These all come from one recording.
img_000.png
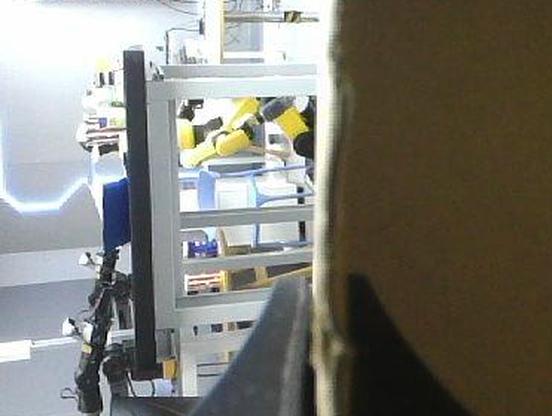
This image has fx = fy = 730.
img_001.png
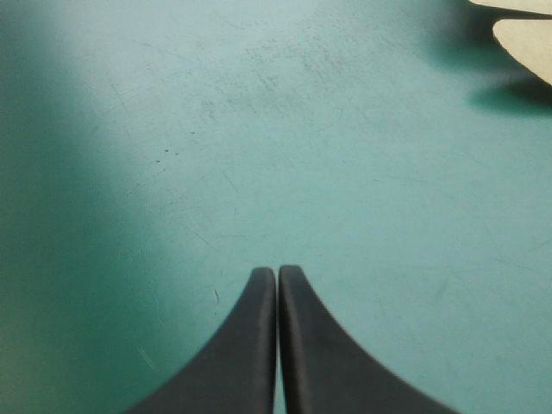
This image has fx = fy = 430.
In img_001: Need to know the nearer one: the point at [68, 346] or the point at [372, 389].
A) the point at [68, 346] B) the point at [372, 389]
B
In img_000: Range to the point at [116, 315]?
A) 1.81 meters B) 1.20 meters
A
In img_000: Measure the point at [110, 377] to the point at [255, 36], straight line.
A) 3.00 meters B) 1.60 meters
A
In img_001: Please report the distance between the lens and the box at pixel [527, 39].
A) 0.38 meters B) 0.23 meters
A
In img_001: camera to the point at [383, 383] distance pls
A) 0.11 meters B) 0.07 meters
B
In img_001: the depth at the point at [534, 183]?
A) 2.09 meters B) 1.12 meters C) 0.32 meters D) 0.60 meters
C
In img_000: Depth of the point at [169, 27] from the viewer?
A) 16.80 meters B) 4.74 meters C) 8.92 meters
B
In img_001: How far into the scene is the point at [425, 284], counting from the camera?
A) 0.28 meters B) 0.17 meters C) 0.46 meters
A
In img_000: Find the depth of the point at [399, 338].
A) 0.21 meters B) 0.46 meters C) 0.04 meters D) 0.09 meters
D
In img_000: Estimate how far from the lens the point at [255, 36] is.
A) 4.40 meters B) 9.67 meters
A
